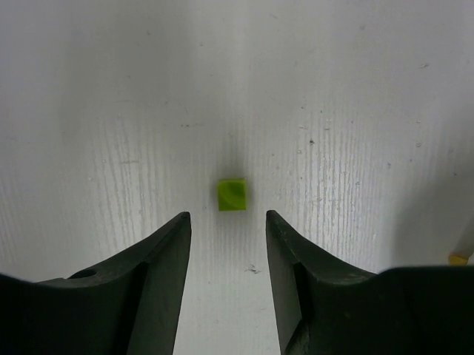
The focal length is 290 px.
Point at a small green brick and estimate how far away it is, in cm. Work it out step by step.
Location: (231, 188)
Edge pixels: (231, 179), (232, 210)
Size in the image = sqrt((232 - 231)^2 + (210 - 179)^2) = 31 px
Physical size: about 1.8 cm
Depth = focal length * physical size / size in the image = 290 * 1.8 / 31 = 16.8 cm
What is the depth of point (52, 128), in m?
0.168
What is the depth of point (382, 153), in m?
0.170
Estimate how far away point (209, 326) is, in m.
0.197
